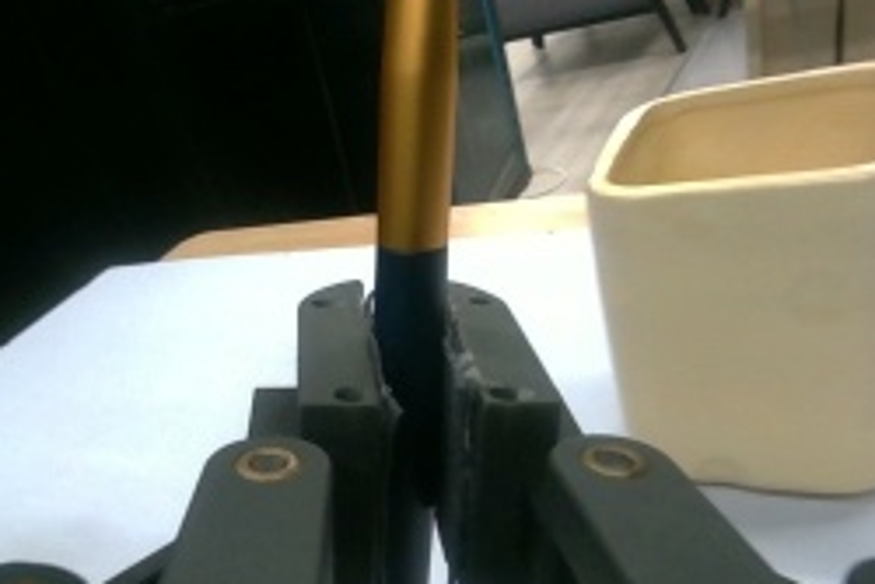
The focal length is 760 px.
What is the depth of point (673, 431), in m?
0.246
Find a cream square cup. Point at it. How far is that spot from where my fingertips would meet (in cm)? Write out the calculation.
Where the fingertips would meet: pixel (402, 414), depth ≈ 11.2 cm
Cream square cup: pixel (761, 180), depth ≈ 18.9 cm
Ahead = object depth - fingertip depth = 18.9 - 11.2 = 7.7 cm
Right of the fingertips ≈ 9.6 cm
Down from the fingertips ≈ -5.4 cm
Distance = sqrt(ahead^2 + right^2 + down^2) = sqrt(7.7^2 + 9.6^2 + (-5.4)^2) = 13.4 cm
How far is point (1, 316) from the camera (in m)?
1.247
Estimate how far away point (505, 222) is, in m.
0.536
